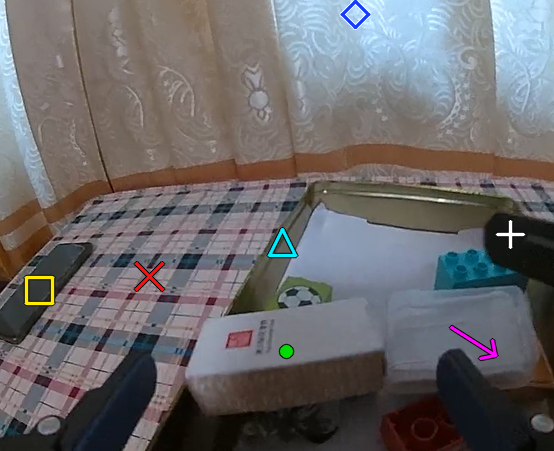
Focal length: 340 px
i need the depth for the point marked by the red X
0.311 m
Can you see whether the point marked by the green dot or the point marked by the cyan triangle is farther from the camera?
the point marked by the cyan triangle
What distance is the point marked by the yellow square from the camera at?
0.302 m
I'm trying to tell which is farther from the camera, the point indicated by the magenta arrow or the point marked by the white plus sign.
the point indicated by the magenta arrow
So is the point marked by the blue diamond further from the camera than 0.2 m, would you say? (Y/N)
Y
